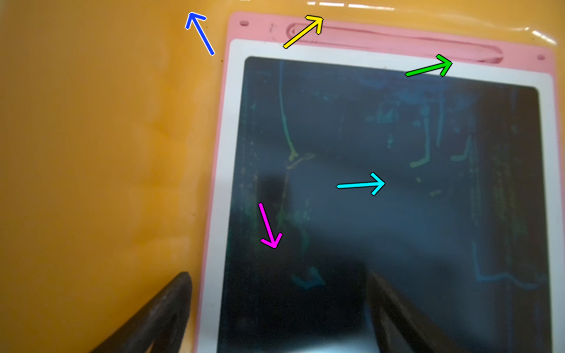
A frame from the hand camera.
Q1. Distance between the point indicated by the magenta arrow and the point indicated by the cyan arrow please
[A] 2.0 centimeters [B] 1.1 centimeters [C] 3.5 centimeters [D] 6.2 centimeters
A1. D

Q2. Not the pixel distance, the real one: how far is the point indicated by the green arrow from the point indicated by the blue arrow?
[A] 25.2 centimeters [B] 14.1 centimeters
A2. B

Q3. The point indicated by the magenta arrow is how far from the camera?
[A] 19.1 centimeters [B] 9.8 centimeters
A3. B

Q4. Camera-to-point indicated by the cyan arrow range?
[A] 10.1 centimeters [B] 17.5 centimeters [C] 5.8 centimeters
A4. A

